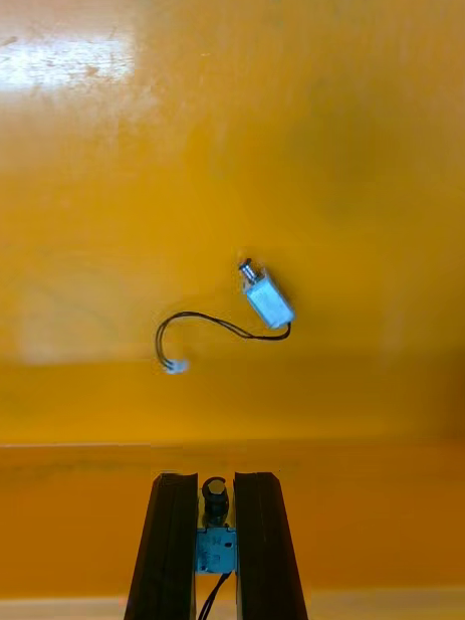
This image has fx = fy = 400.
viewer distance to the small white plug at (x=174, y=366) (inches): 6.8
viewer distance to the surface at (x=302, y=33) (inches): 4.6
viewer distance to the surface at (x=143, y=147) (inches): 5.1
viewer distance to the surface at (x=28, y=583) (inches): 5.7
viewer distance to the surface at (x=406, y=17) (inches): 4.5
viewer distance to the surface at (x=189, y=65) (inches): 4.6
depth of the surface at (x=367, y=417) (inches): 7.6
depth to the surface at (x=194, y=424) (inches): 7.5
